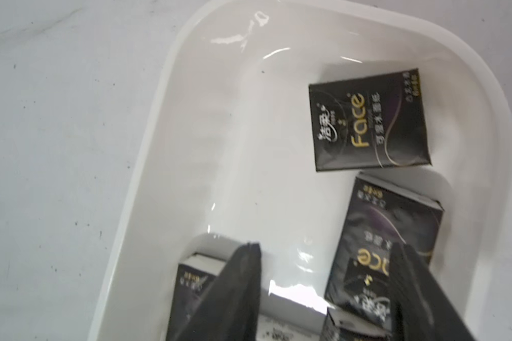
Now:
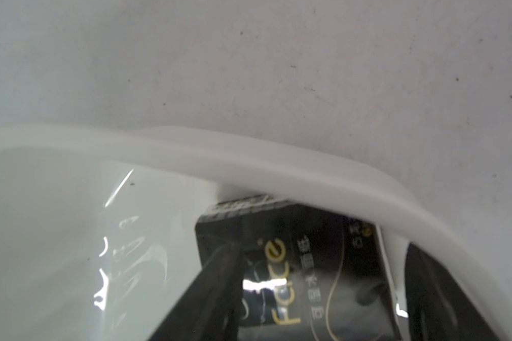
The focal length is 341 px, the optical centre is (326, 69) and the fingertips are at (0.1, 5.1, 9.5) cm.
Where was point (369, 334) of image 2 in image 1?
[411, 157]
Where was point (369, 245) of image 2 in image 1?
[416, 102]
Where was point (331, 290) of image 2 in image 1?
[390, 126]
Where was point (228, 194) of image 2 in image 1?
[329, 75]
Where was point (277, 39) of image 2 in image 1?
out of view
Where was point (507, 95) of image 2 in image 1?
out of view
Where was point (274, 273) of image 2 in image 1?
[355, 114]
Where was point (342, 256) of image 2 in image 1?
[399, 105]
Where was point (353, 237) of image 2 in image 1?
[407, 95]
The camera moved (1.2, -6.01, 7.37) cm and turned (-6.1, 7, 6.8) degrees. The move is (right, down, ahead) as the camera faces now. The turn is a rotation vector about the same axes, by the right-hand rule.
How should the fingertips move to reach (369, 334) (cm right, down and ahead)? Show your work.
Match in image 1: (411, 157)
Lens distortion: small
Corrected for the turn = (411, 157) rotated by (6.1, -7, -6.8) degrees = (374, 110)
Shift in y = 110 - 334 = -224 px
Pixels from centre = 110 - 69 = 41 px
Depth = (focal length × move down - pixels from centre × move ahead) / shift = (341 × (-6.01) - 41 × 7.37) / (-224) = (-2049.41 - 302.17) / (-224) = -2351.58 / (-224) = 10.5 cm
Right of the camera ≈ 1.3 cm
Down from the camera ≈ 7.6 cm
Offset = (right, down, depth) - fingertips = (1.3, 7.6, 10.5) - (0.1, 5.1, 9.5) = (1.2, 2.5, 1.0) cm
Between the fingers? no
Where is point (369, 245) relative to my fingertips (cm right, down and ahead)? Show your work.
Match in image 1: (416, 102)
Lens distortion: small
Corrected for the turn = (416, 102) rotated by (6.1, -7, -6.8) degrees = (374, 57)
Shift in y = 57 - 245 = -188 px
Pixels from centre = 57 - 69 = -12 px
Depth = (focal length × move down - pixels from centre × move ahead) / shift = (341 × (-6.01) - (-12) × 7.37) / (-188) = (-2049.41 - (-88.44)) / (-188) = -1960.97 / (-188) = 10.4 cm
Right of the camera ≈ 1.3 cm
Down from the camera ≈ 5.0 cm
Offset = (right, down, depth) - fingertips = (1.3, 5.0, 10.4) - (0.1, 5.1, 9.5) = (1.2, -0.1, 0.9) cm
Between the fingers? maybe
